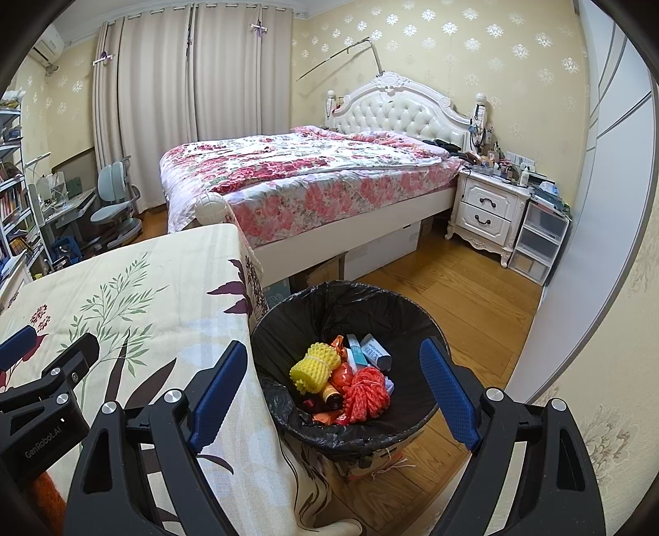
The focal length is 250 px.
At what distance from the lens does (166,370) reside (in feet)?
0.63

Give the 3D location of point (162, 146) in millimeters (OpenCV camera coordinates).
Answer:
(-1846, -1414, 2011)

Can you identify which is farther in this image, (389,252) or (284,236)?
(389,252)

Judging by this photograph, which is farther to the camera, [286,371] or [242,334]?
[286,371]

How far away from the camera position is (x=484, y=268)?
1.47m

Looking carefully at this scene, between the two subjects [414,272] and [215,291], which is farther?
[414,272]

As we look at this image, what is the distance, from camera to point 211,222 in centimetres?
62.1

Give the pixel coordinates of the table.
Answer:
[136,288]

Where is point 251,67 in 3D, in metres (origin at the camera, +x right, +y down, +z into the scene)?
(-0.977, -2.513, 2.121)

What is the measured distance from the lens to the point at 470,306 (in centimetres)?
118.1

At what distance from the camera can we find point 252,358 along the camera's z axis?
22.8 cm

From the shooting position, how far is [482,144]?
1.53 meters

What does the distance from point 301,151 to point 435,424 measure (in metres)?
1.31

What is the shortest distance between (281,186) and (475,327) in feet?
3.44

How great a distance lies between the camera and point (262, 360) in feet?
1.02

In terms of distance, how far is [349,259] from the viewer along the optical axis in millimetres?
1232

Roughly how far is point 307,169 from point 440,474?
113.5 cm

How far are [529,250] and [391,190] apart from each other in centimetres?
109.6
